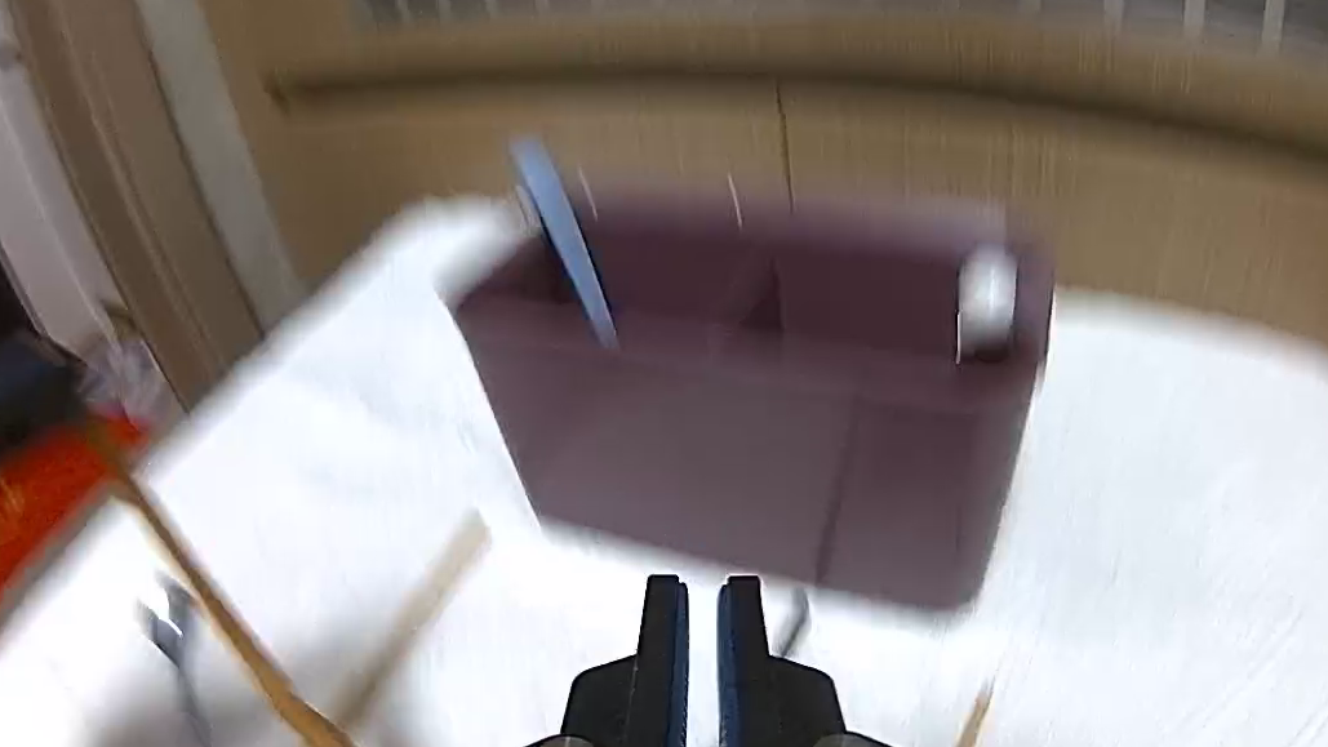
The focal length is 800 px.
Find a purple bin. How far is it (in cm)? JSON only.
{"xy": [781, 414], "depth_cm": 22.6}
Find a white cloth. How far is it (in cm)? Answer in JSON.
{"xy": [1182, 630], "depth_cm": 23.7}
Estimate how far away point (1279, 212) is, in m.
0.30
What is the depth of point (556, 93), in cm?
45.9
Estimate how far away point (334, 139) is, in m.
0.56
